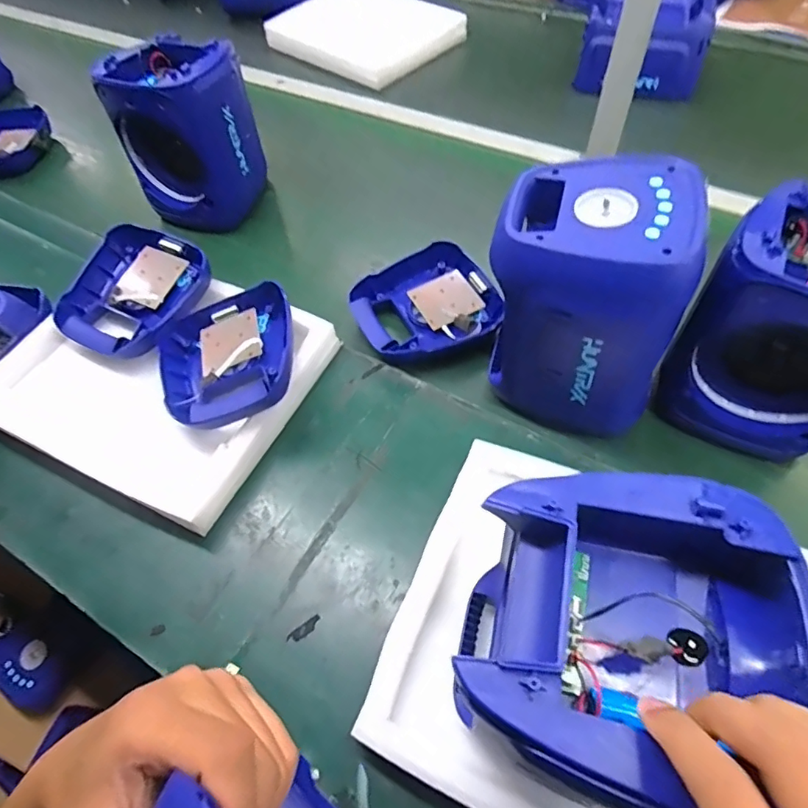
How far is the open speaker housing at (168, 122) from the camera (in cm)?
80.0
